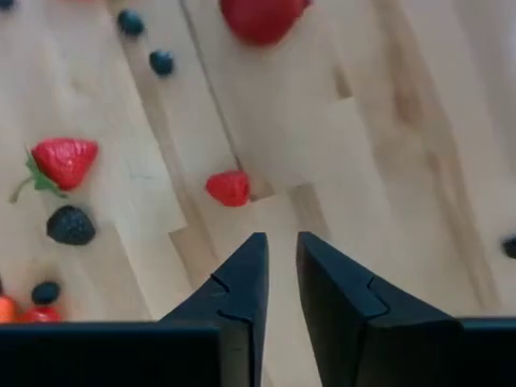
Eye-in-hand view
If each object's y is its pixel distance from the top edge of the image, which is nearer zero, the large red fruit at (261, 19) or the strawberry at (228, 187)?
[A] the strawberry
[B] the large red fruit
B
With y pointing up, when moving the mouse from the strawberry at (228, 187) to the large red fruit at (261, 19), is the vertical offset negative or positive?
[A] negative
[B] positive
B
